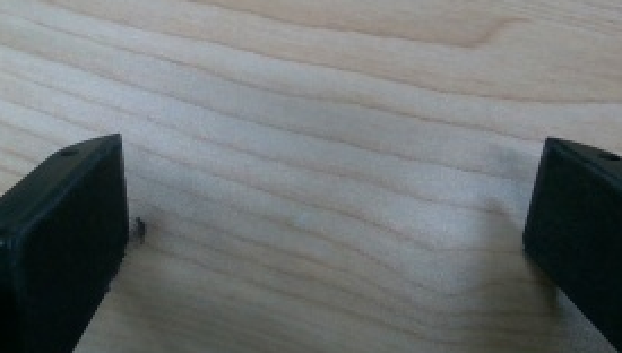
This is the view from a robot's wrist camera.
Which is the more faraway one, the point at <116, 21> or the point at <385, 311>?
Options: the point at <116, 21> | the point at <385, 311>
the point at <116, 21>

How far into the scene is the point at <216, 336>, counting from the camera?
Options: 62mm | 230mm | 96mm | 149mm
96mm

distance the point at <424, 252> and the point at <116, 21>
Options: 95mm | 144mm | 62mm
95mm

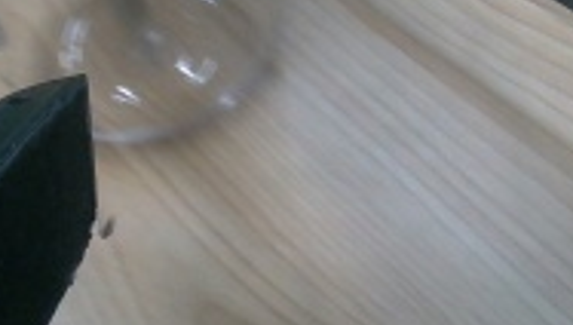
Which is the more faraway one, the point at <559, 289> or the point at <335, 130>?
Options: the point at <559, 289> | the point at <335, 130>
the point at <335, 130>

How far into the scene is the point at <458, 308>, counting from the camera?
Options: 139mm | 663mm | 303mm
139mm

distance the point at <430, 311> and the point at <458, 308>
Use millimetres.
6mm

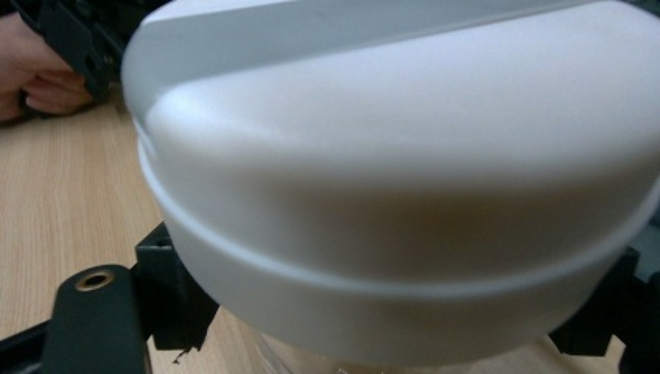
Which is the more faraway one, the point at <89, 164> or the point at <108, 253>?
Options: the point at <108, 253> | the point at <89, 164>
the point at <89, 164>

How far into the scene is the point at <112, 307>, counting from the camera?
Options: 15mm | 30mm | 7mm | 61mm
61mm

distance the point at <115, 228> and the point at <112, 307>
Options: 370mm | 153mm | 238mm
153mm

